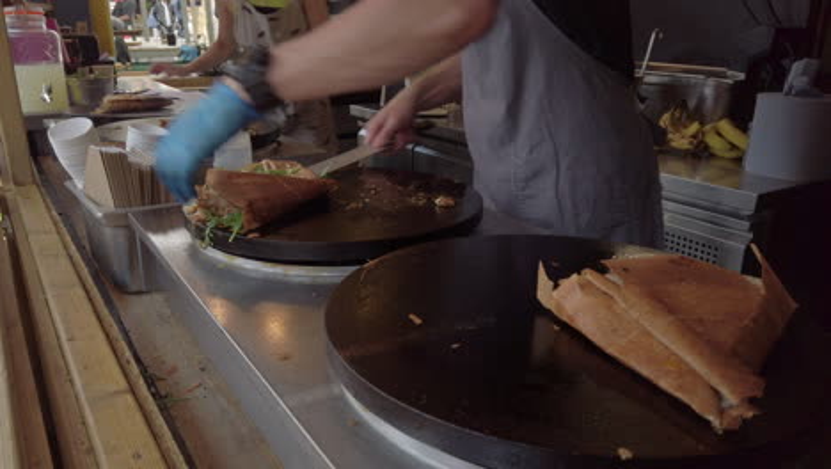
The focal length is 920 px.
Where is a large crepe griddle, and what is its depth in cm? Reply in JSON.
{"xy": [361, 219], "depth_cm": 123.4}
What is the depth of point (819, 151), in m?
1.918
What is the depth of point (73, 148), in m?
1.468
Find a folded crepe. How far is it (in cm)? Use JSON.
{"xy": [680, 325], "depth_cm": 87.1}
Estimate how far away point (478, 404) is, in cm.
83.5
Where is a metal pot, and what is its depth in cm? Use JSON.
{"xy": [689, 89], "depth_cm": 239.2}
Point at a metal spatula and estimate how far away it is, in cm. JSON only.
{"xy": [343, 160], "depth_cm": 144.0}
